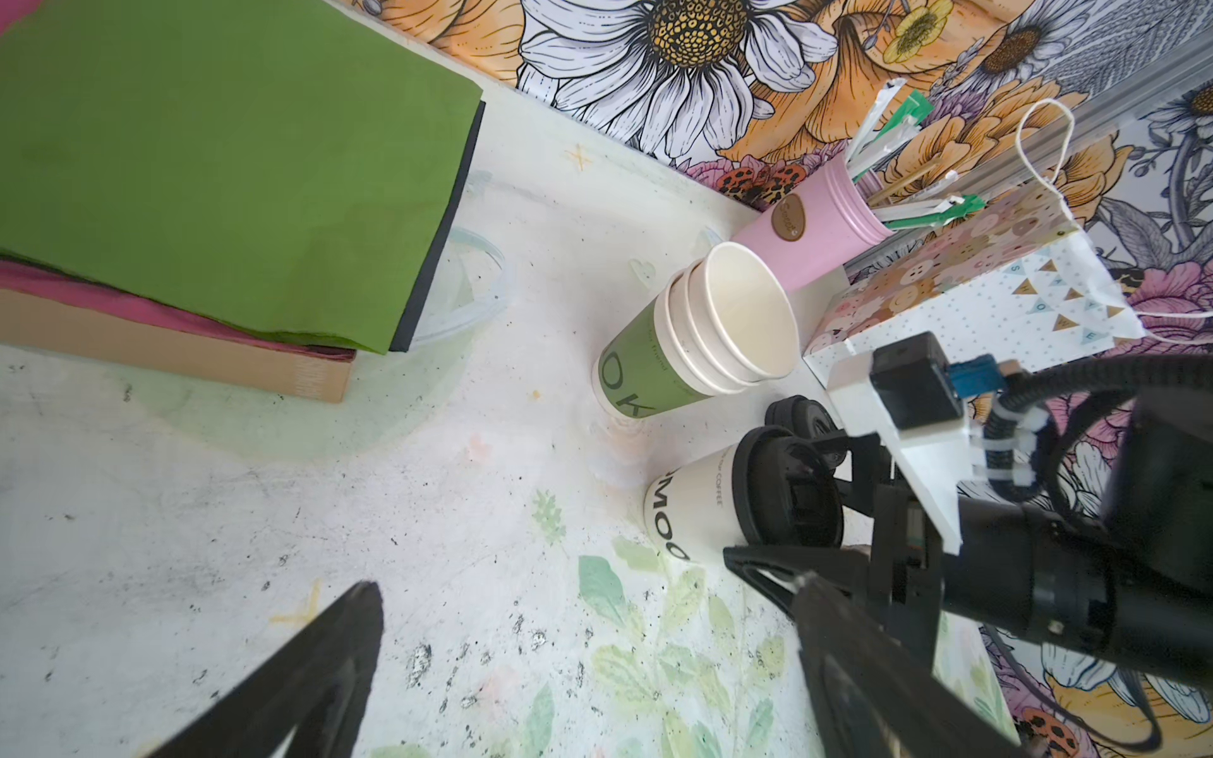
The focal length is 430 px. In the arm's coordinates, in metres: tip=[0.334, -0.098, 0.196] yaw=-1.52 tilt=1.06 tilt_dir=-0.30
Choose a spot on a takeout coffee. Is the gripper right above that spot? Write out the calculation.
Takeout coffee: pixel (695, 506)
Going straight down, the gripper lands at: (407, 610)
Gap right in the picture ≈ 0.159 m
Gap up in the picture ≈ 0.056 m
Picture right, in the arm's axes = (cos(yaw), sin(yaw)) = (cos(-1.52), sin(-1.52)) = (0.051, -0.999)
Picture up, in the arm's axes = (-sin(yaw), cos(yaw)) = (0.999, 0.051)
Move = gap right · picture right + gap up · picture up = 0.159 · (0.051, -0.999) + 0.056 · (0.999, 0.051) = (0.064, -0.156) m
New position = tip + move = (0.334, -0.098) + (0.064, -0.156) = (0.398, -0.254) m
Length of the move = √(0.064² + (-0.156)²) = 0.169 m
Lined up (within 0.02 m)? 0.169 ≥ 0.02, so no
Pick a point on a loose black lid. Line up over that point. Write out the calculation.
Loose black lid: pixel (798, 414)
Going straight down, the gripper lands at: (407, 610)
Gap right in the picture ≈ 0.361 m
Gap up in the picture ≈ 0.170 m
Picture right, in the arm's axes = (cos(yaw), sin(yaw)) = (cos(-1.52), sin(-1.52)) = (0.051, -0.999)
Picture up, in the arm's axes = (-sin(yaw), cos(yaw)) = (0.999, 0.051)
Move = gap right · picture right + gap up · picture up = 0.361 · (0.051, -0.999) + 0.170 · (0.999, 0.051) = (0.188, -0.352) m
New position = tip + move = (0.334, -0.098) + (0.188, -0.352) = (0.522, -0.450) m
Length of the move = √(0.188² + (-0.352)²) = 0.399 m
Lined up before the move (within 0.02 m)? 0.399 ≥ 0.02, so no
